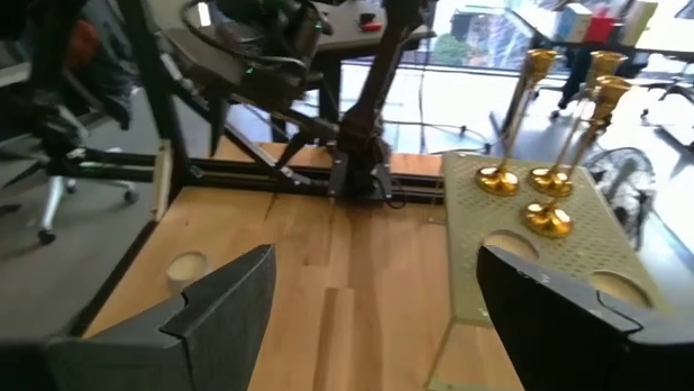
[request] i need the depth for the surface at (x=645, y=25)
(Unit: inches) Number only.
[reply] 75.6
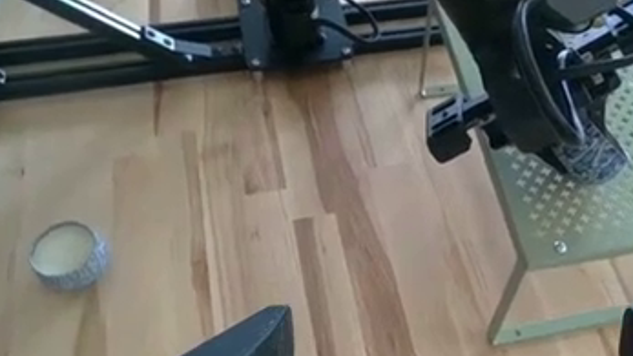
[request] i need the depth for the surface at (x=97, y=86)
(Unit: inches) Number only.
[reply] 29.5
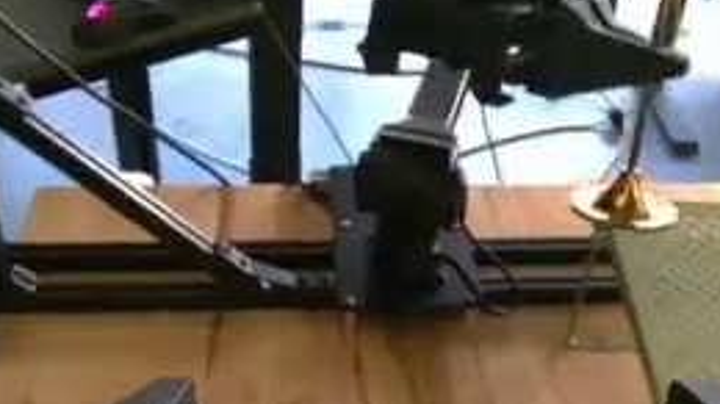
[request] i need the depth for the surface at (x=411, y=338)
(Unit: inches) Number only.
[reply] 30.8
